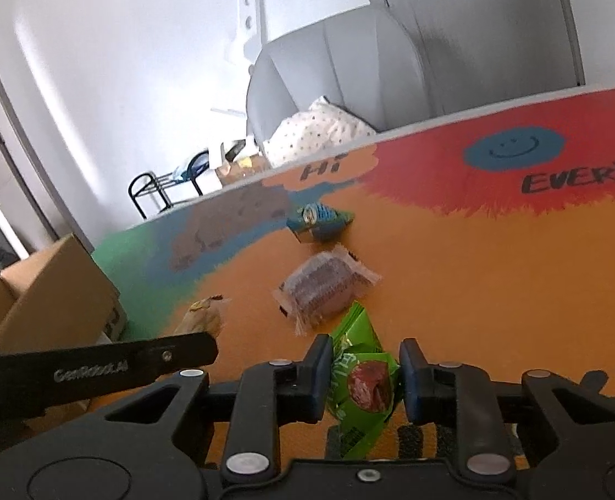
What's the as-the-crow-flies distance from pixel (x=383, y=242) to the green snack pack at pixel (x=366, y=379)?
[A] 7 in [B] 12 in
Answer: [A]
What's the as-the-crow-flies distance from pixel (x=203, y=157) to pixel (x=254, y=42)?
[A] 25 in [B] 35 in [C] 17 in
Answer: [A]
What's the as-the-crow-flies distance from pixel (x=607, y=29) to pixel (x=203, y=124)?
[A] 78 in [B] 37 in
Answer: [A]
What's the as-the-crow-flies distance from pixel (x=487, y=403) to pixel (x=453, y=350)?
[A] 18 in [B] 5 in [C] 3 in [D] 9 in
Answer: [B]
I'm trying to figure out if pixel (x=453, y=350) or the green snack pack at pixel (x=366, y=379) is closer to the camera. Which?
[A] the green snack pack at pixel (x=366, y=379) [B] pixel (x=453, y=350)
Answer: [A]
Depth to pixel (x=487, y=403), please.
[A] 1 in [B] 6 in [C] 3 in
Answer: [C]
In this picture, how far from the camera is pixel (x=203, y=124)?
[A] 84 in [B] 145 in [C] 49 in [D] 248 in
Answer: [A]
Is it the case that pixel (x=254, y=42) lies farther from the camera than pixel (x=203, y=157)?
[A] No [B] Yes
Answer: [A]
